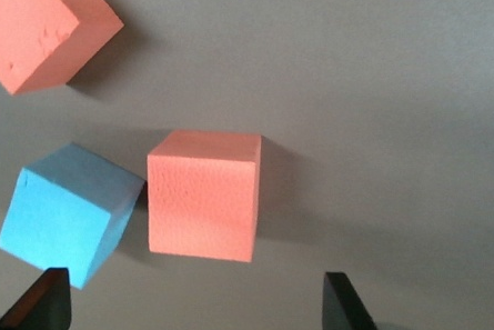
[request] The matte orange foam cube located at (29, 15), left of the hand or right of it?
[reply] Left
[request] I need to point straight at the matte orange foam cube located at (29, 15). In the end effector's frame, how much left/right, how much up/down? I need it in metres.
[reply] Left by 0.095 m / up by 0.119 m
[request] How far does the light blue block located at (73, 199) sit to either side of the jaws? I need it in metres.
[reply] Left by 0.079 m
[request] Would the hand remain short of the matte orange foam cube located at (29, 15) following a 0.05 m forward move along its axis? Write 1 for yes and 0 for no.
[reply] 1
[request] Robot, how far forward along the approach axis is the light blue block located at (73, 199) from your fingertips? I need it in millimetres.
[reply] ~92 mm
